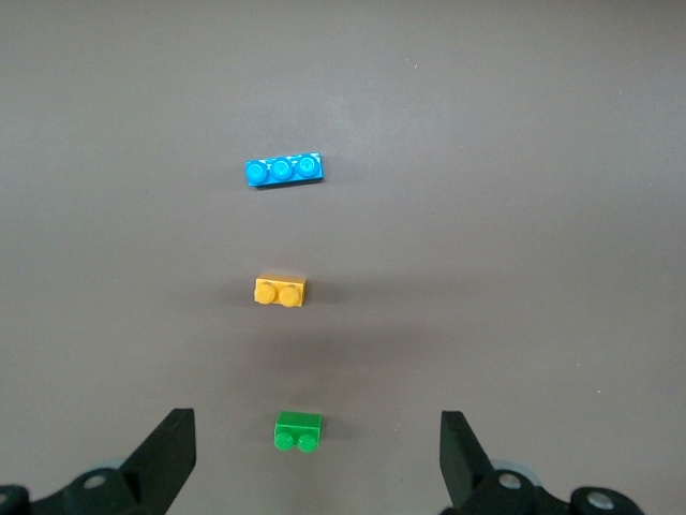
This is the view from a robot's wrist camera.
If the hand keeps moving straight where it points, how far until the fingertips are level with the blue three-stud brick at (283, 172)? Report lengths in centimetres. About 36.0cm.
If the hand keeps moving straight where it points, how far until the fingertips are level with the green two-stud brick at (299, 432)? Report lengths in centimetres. About 39.3cm.
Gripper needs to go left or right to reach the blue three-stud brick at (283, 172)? Looks like left.
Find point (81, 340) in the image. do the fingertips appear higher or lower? The fingertips are lower in the image.
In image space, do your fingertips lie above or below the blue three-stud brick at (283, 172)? In the picture, the fingertips are below the blue three-stud brick at (283, 172).
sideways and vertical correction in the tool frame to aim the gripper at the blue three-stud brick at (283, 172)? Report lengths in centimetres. It's 6.8cm left and 14.2cm up in the gripper's frame.
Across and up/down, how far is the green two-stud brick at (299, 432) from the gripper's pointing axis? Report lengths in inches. The in-plane displacement from the gripper axis to the green two-stud brick at (299, 432) amounts to 2.2in left and 8.2in down.
